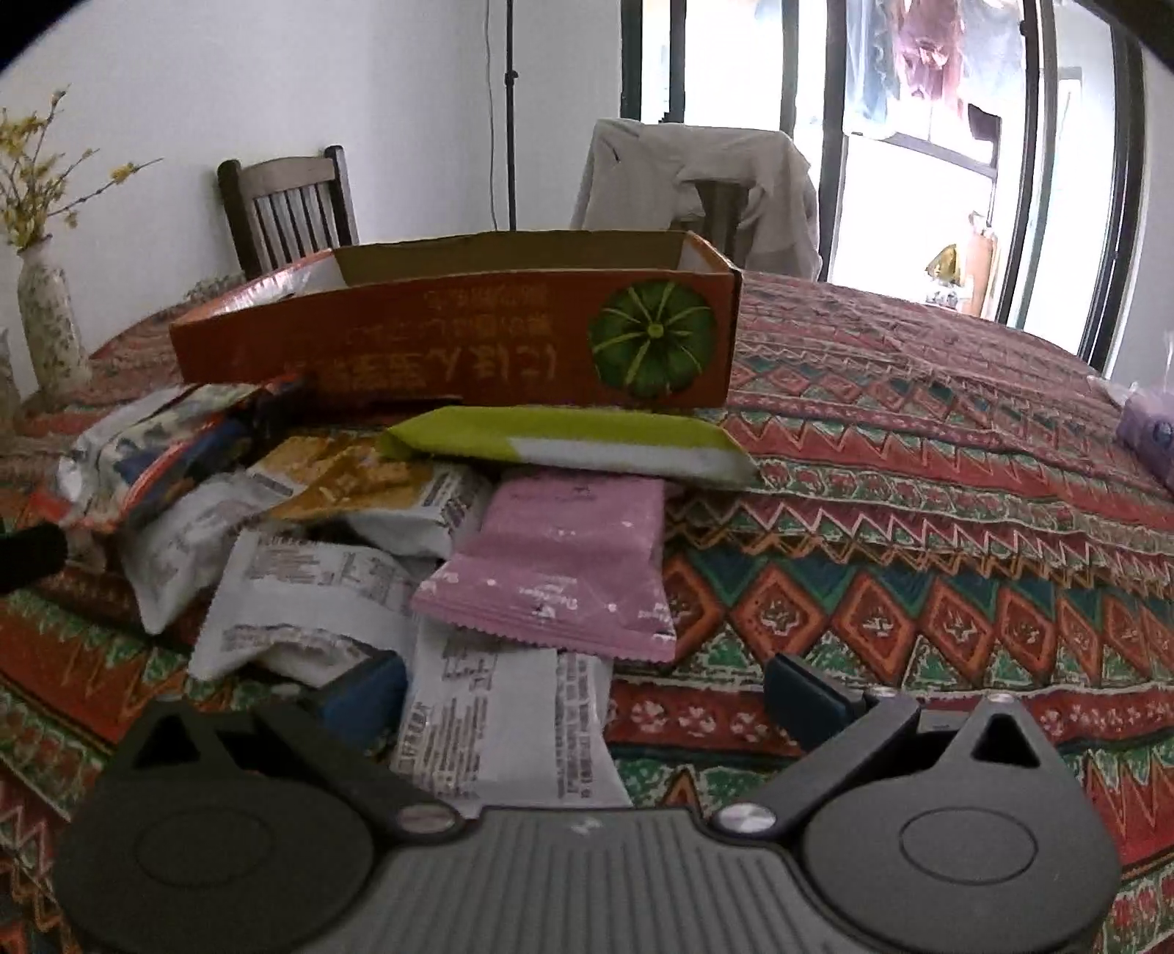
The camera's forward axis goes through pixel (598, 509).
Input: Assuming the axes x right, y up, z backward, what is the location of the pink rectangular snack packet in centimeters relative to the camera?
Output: (-0.8, -1.2, -16.5)
